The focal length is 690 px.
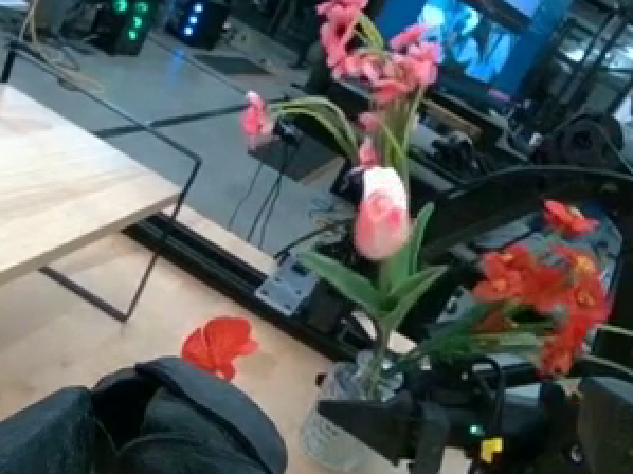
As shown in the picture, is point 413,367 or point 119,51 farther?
point 119,51

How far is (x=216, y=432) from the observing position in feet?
0.34

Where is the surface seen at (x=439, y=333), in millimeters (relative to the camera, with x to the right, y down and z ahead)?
(102, 82, 582)

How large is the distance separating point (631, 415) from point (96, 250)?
0.71 meters

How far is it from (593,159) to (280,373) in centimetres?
35.7

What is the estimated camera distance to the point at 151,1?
470.3 centimetres

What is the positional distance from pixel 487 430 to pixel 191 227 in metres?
0.49

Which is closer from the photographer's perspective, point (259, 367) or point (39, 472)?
point (39, 472)

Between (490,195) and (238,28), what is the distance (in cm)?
457.0

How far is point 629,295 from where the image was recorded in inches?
21.75

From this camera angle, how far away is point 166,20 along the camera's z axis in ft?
15.78

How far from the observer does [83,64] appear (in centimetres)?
418.7

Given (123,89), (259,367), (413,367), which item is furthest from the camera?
(123,89)

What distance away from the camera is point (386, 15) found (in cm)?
126.6

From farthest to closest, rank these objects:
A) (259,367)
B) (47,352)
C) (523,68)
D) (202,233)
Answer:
(523,68) → (202,233) → (259,367) → (47,352)

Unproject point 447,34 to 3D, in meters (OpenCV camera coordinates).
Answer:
(0.261, -0.406, 1.436)

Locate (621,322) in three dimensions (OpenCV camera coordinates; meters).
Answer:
(0.239, 0.068, 0.551)

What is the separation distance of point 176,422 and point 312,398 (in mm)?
604

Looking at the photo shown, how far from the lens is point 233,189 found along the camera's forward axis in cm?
352.2

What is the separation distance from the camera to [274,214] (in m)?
3.41

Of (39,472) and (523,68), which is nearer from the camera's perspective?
(39,472)

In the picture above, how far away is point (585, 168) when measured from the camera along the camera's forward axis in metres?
0.57

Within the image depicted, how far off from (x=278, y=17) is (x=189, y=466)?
5026mm
